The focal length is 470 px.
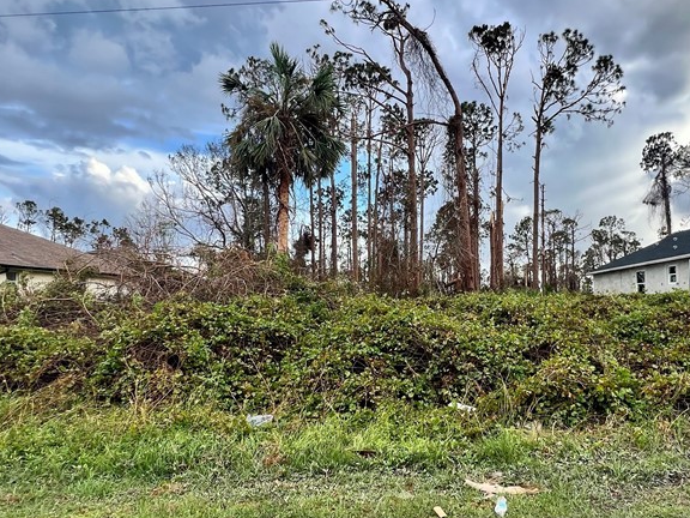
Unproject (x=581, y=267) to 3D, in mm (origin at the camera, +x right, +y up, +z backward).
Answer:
(18553, -694, -33986)

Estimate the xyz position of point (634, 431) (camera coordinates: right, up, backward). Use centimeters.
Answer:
(260, -154, -371)

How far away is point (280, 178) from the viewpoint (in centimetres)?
1608

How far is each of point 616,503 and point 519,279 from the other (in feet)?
76.3

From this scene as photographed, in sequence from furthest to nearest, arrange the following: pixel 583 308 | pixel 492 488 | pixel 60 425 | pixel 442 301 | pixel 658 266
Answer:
pixel 658 266 → pixel 442 301 → pixel 583 308 → pixel 60 425 → pixel 492 488

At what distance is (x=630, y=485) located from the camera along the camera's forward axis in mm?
2815

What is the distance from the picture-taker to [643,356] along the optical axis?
17.3ft

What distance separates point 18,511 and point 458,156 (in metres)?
15.1

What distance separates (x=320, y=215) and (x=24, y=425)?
20.1 meters

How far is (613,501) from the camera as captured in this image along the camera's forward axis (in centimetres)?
259

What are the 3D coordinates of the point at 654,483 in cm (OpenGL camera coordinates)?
(215, -156, -281)

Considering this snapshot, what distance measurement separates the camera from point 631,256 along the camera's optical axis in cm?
2402

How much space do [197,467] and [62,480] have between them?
91 cm

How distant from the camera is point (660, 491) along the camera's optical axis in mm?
2677

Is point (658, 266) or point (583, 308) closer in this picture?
point (583, 308)

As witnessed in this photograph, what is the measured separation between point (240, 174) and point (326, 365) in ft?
40.4

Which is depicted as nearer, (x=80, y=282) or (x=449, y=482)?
(x=449, y=482)

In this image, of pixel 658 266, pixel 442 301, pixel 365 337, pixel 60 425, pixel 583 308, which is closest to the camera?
pixel 60 425

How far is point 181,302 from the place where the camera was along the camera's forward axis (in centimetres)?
785

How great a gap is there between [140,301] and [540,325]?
6.32 m

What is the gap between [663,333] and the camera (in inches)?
241

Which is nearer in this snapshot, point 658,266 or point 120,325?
point 120,325

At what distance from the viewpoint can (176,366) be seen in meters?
6.10
